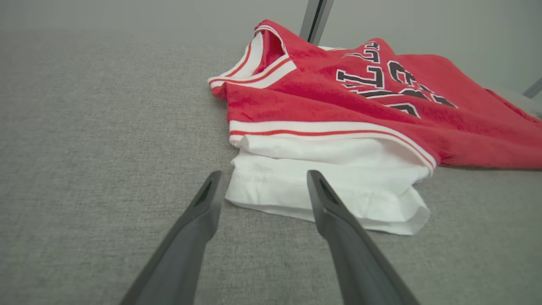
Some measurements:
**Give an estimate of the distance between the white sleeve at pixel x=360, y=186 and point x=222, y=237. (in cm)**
approx. 8.8 cm

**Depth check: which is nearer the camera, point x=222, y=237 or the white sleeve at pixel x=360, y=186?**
point x=222, y=237

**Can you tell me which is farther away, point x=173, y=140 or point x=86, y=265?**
point x=173, y=140

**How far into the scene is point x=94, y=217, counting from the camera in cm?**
approx. 10.2 cm

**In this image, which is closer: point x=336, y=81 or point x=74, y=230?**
point x=74, y=230

